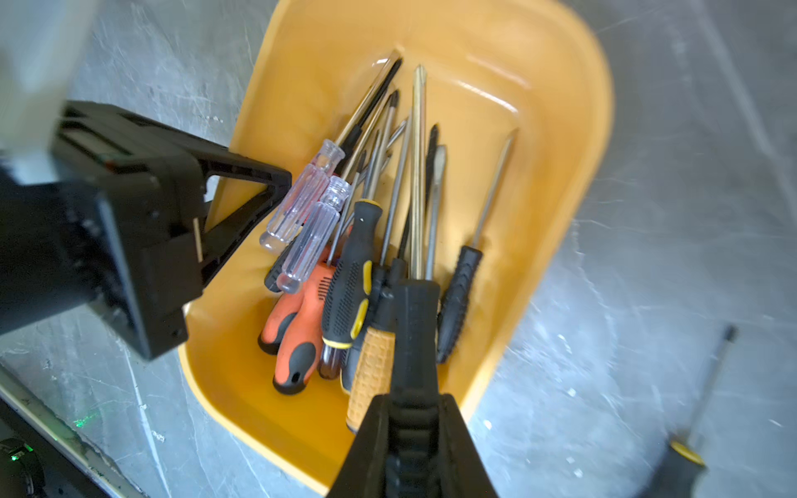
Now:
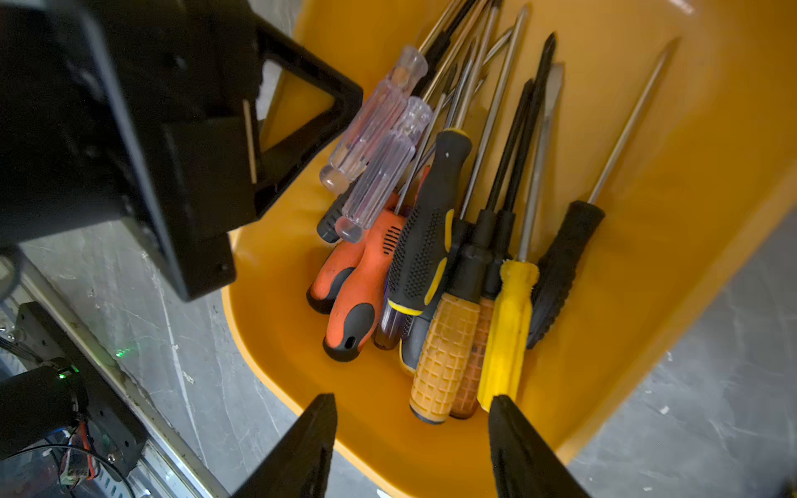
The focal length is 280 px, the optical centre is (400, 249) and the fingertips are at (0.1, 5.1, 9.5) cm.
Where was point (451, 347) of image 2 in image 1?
[374, 370]
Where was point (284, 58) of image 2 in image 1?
[223, 170]
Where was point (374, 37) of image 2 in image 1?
[301, 133]
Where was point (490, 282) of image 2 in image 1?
[407, 314]
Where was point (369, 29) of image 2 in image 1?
[296, 127]
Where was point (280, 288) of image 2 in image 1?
[233, 337]
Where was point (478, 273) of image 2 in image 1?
[392, 308]
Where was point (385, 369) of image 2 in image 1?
[330, 396]
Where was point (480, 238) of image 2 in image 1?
[393, 280]
